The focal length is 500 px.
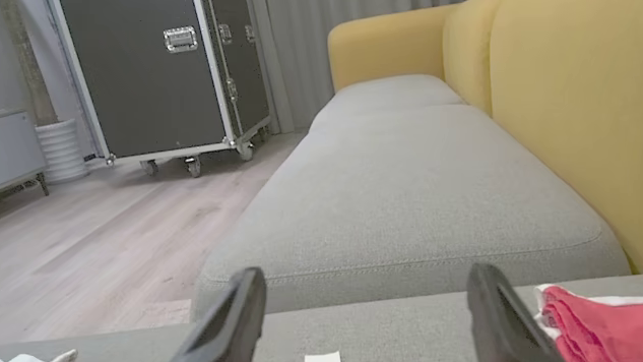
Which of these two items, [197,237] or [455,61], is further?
[455,61]

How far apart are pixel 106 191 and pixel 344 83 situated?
4.761ft

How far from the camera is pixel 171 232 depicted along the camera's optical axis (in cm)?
196.4

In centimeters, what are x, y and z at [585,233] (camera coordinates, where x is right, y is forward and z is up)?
(32.1, 58.2, -6.2)

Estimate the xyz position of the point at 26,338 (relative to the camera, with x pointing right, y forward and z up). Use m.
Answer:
(-0.770, 1.315, -0.411)

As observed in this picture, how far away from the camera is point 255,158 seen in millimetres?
3074

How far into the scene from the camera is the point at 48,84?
11.459 feet

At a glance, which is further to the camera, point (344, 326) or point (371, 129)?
point (371, 129)

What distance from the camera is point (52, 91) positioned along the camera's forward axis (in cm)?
354.1

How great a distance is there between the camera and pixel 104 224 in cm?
224.6

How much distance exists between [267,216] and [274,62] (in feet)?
10.124

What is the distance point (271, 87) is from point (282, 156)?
88.9 centimetres

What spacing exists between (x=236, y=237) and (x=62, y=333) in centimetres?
85.2

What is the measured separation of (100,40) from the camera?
2.677m

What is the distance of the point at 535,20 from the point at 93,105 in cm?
238.6

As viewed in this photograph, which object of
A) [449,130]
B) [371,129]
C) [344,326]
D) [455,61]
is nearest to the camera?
[344,326]

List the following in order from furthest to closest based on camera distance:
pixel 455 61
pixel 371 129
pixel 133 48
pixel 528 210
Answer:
pixel 133 48
pixel 455 61
pixel 371 129
pixel 528 210

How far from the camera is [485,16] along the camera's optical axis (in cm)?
158.4

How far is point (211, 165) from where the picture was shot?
304.9cm

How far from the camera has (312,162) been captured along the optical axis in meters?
1.060

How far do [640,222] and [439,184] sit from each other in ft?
0.906

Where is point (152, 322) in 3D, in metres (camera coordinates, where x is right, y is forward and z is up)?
(-0.427, 1.266, -0.360)

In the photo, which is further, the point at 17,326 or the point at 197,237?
the point at 197,237
